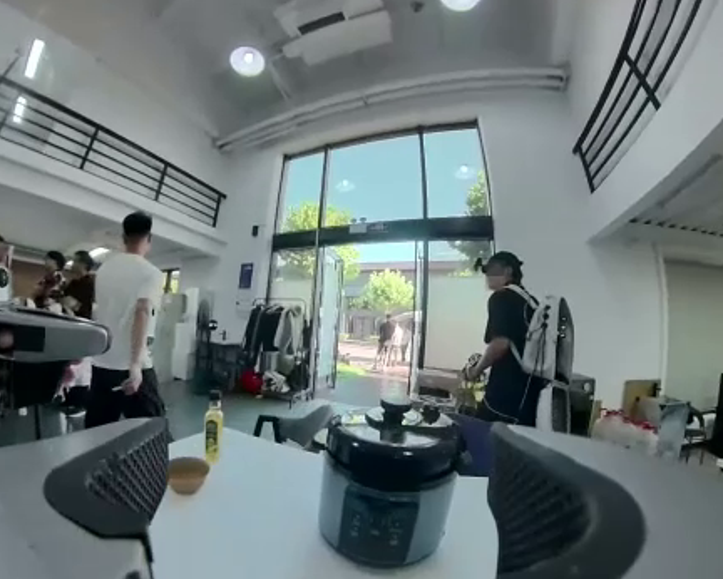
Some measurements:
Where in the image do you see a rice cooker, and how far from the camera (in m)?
[390, 504], 0.3 m

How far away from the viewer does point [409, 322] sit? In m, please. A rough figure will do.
about 4.0 m

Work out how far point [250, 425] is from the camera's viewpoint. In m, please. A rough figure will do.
about 2.7 m

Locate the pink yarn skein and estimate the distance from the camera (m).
can't see any pink yarn skein

